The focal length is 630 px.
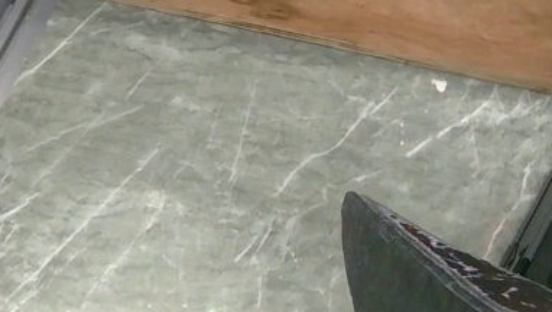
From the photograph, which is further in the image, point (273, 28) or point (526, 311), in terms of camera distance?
point (273, 28)

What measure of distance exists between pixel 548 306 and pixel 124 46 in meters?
0.455

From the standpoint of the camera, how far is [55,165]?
17.80 inches

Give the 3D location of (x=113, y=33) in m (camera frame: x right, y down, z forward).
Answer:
(-0.136, -0.102, 0.503)

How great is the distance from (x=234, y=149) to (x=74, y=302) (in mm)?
159

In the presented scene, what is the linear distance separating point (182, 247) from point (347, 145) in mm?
145

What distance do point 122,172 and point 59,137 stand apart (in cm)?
5.8

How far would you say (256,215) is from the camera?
1.473 ft

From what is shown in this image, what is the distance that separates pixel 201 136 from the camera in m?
0.471

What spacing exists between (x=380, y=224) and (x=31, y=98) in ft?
1.353

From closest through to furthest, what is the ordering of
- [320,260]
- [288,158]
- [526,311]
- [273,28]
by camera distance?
[526,311] → [320,260] → [288,158] → [273,28]

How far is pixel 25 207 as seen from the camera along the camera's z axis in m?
0.437

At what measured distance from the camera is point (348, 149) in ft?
1.563

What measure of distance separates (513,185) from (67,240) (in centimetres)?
32.2

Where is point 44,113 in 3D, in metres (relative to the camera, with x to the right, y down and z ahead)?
(-0.182, -0.033, 0.469)

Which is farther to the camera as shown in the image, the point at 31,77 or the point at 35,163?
the point at 31,77

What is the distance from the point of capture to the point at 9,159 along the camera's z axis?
451 mm

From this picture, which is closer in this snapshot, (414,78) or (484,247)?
(484,247)

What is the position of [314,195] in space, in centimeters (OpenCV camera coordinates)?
(2.6, 2.8, 45.9)

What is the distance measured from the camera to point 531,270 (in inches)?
15.53

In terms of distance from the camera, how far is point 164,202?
1.467 ft

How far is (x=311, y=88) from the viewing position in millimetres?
496

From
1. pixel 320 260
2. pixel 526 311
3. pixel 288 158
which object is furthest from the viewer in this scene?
pixel 288 158
